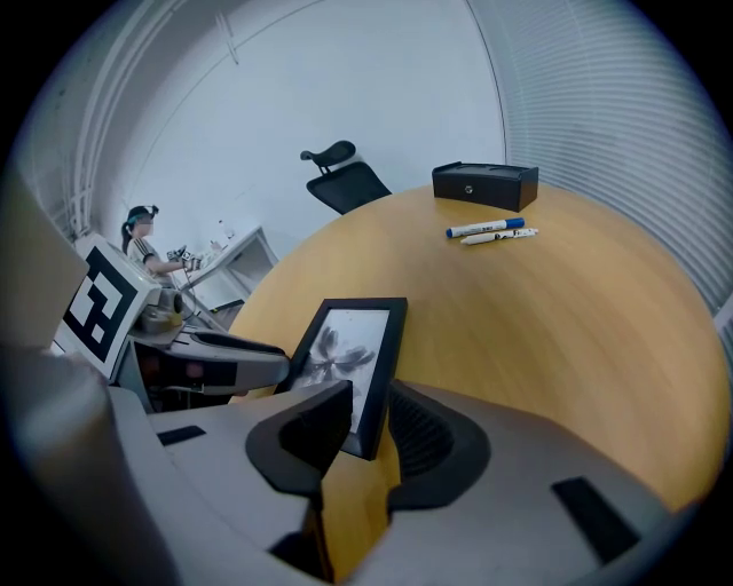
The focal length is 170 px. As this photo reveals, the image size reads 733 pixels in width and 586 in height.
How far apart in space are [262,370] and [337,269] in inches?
8.99

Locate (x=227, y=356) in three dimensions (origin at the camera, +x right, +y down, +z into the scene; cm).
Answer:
(-10.5, 4.5, 10.5)

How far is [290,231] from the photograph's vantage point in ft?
4.702

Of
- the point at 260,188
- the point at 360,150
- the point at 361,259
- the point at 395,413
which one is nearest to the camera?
the point at 395,413

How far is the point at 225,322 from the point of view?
1993mm

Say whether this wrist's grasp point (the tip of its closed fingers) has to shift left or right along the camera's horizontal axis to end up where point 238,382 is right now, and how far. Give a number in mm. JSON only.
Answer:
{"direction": "left", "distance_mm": 93}

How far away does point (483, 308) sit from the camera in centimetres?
16.7

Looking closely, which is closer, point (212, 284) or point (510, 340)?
point (510, 340)

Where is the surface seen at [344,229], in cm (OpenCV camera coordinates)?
(-7.2, -19.5, 48.6)

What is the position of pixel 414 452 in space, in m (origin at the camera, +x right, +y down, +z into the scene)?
(0.024, 0.084, 0.073)

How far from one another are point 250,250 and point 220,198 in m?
0.580

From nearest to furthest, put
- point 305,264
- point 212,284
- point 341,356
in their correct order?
1. point 341,356
2. point 305,264
3. point 212,284

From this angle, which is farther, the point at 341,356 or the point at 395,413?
the point at 341,356

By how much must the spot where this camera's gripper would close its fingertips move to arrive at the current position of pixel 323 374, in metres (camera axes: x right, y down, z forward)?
(-0.038, 0.026, 0.056)

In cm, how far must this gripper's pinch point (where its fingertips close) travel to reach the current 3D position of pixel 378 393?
4.3

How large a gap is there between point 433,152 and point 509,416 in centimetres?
135.2

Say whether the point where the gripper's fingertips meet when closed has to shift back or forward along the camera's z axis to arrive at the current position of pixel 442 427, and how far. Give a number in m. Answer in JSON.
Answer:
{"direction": "back", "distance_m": 0.049}

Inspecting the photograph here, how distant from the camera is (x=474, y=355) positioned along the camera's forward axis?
138 mm

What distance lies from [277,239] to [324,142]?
0.934 meters

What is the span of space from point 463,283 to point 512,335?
0.087 metres

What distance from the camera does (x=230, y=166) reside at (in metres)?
1.021

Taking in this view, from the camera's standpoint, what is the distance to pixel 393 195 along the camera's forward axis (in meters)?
0.621

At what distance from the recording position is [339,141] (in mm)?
902

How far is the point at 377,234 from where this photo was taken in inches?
15.07

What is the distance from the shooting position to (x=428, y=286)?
216mm

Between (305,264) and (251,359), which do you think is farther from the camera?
(305,264)

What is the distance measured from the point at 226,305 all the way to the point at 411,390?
3054mm
